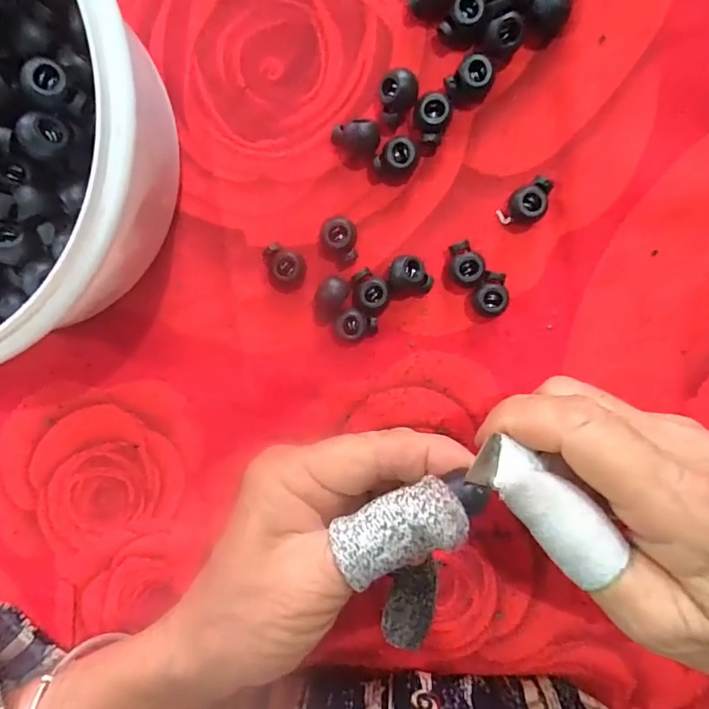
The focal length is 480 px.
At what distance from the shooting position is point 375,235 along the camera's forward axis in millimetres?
208

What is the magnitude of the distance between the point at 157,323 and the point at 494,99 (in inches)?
6.90

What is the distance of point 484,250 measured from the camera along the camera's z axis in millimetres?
208

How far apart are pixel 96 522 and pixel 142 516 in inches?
0.92

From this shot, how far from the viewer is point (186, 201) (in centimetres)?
20.7

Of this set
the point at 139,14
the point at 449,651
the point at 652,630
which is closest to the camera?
the point at 652,630

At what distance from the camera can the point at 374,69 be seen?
0.647ft

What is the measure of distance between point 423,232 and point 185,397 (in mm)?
132

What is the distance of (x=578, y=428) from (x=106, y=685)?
191 millimetres

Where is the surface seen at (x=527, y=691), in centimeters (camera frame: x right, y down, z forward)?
(7.7, 15.0, 21.1)

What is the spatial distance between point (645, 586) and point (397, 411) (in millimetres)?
112

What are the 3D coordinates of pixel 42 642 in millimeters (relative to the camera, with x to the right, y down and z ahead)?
(-155, 143, 236)

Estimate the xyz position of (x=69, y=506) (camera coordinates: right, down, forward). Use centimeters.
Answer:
(-13.8, 7.4, 23.1)

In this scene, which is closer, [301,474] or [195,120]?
[301,474]

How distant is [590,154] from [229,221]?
153 millimetres

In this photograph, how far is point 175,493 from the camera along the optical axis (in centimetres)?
23.2

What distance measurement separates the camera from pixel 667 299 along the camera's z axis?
202 millimetres

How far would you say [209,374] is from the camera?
0.22m

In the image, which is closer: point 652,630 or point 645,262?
point 652,630

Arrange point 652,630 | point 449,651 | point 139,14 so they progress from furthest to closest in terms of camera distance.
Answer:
1. point 449,651
2. point 139,14
3. point 652,630

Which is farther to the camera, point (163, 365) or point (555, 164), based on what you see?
point (163, 365)

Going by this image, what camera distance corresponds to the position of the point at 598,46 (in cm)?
18.7

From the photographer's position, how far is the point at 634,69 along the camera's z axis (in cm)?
18.8
